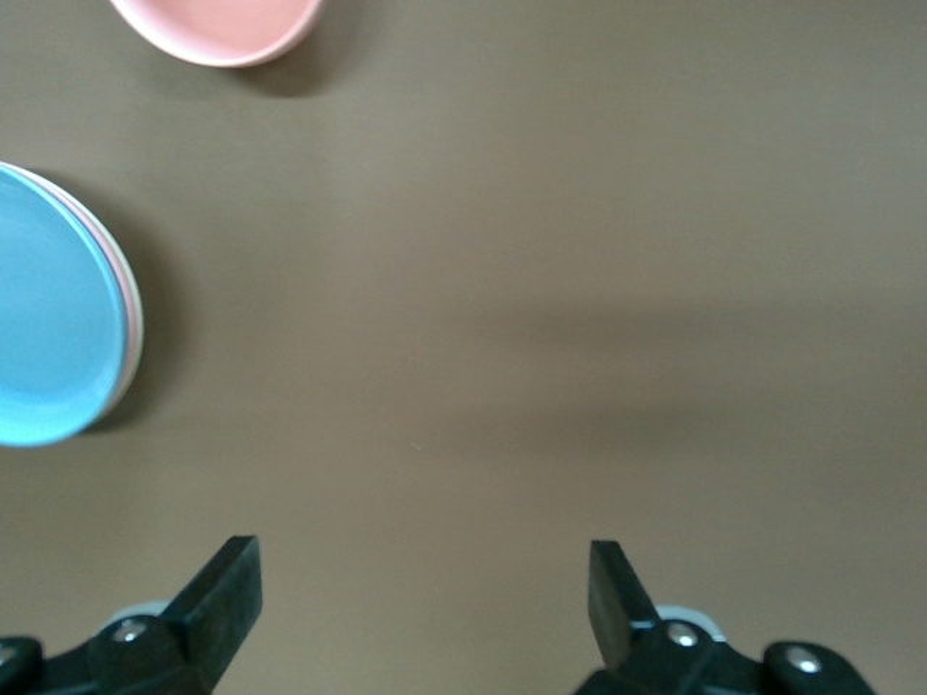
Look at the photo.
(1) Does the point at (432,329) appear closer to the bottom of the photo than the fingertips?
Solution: No.
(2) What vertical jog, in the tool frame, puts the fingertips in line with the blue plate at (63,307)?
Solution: It's 0.063 metres up in the gripper's frame.
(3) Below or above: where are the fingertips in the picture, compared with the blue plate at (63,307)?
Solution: In the picture, the fingertips are below the blue plate at (63,307).
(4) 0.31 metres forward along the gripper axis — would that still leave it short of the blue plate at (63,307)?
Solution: no
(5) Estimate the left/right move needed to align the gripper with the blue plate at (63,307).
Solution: It comes to 0.266 metres to the left.
